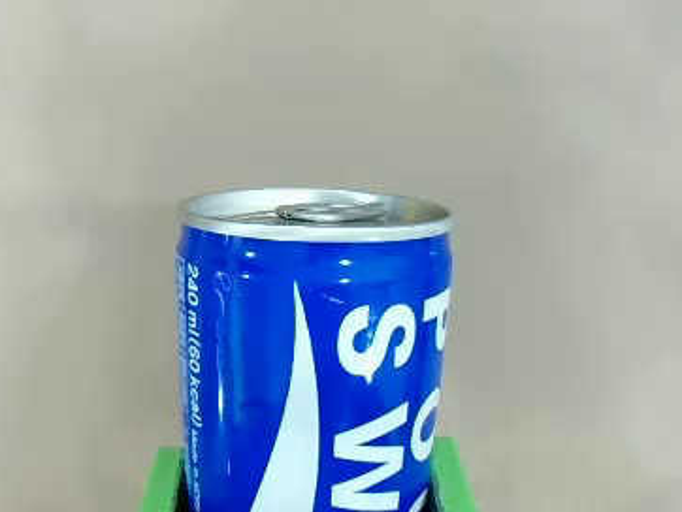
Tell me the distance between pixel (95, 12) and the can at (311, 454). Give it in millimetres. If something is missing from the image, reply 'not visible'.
269 mm

